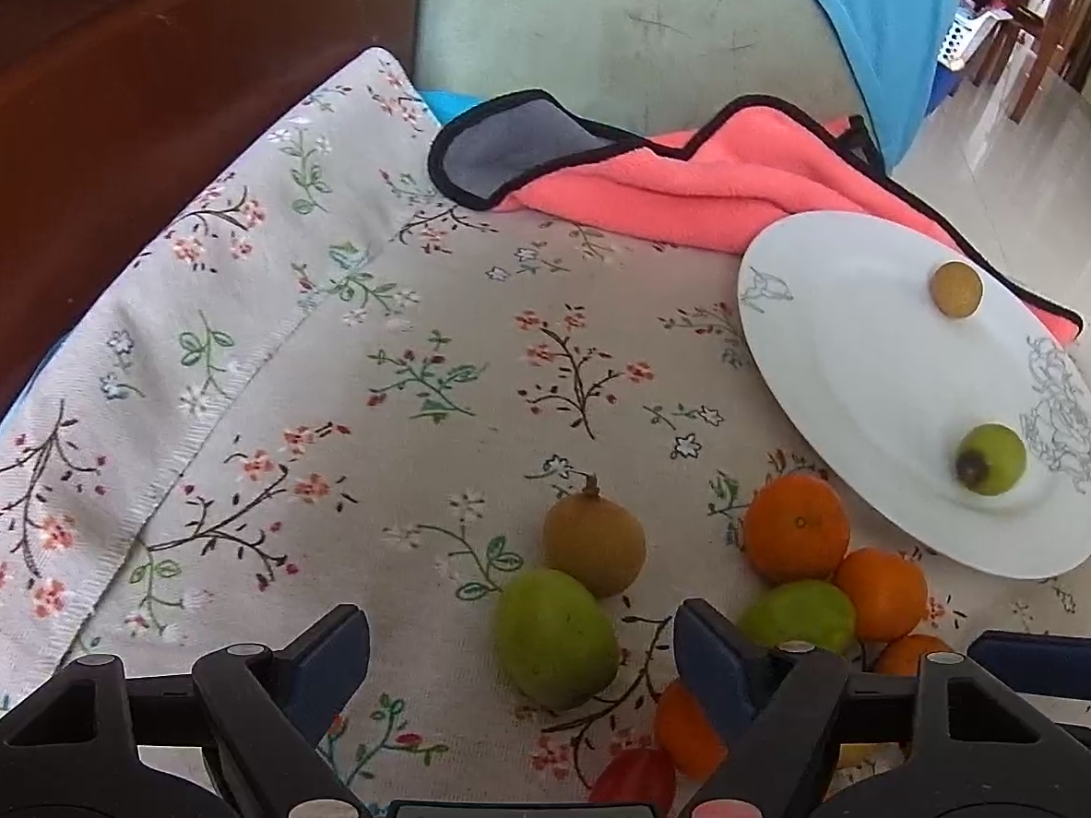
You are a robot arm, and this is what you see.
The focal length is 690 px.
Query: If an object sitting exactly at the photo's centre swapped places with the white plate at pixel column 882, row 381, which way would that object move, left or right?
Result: Right.
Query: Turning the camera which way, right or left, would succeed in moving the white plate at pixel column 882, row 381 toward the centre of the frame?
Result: Right.
